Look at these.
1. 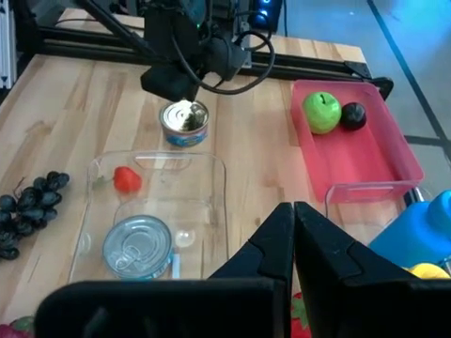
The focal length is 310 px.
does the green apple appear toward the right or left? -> Right.
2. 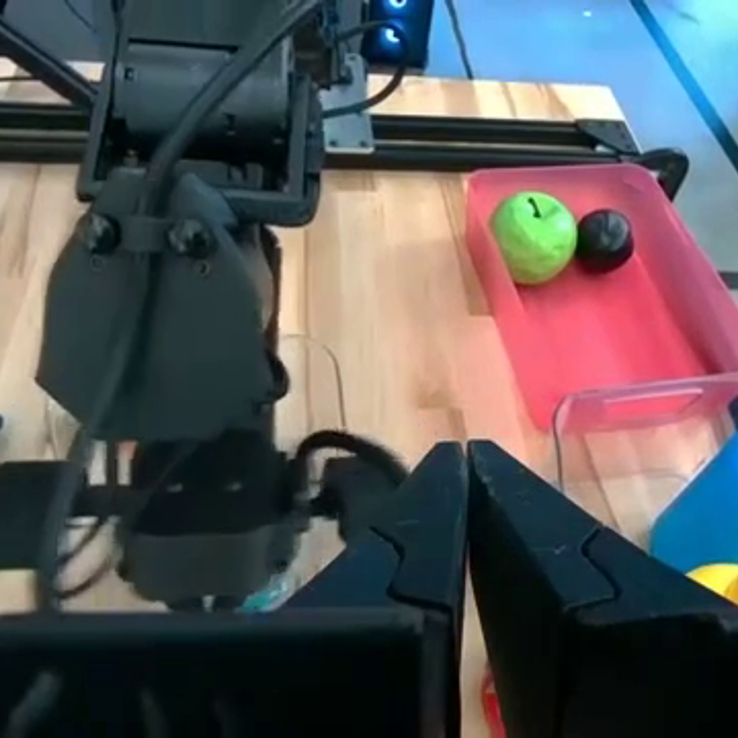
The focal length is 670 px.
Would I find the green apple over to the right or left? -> Right.
